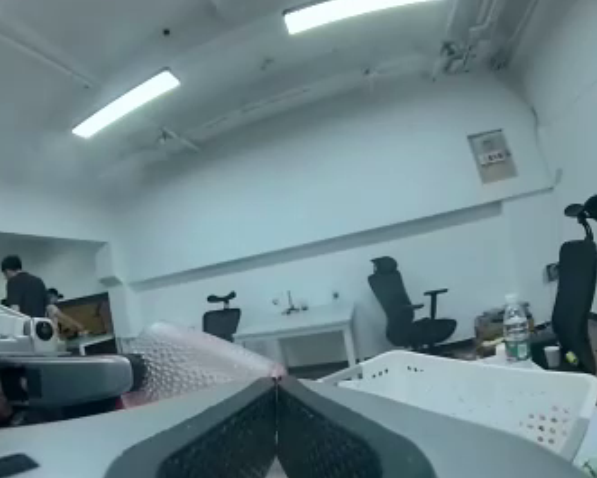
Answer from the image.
Prompt: does the surface at [451, 179] sit further than 4 feet away from the lens
Response: yes

Prompt: From the camera's viewpoint, is the surface at [267, 341] closer in than the surface at [352, 305]?
Response: no

Prompt: Estimate the real-world distance between the surface at [352, 305] and the surface at [134, 222].
Response: Around 10.3 feet.

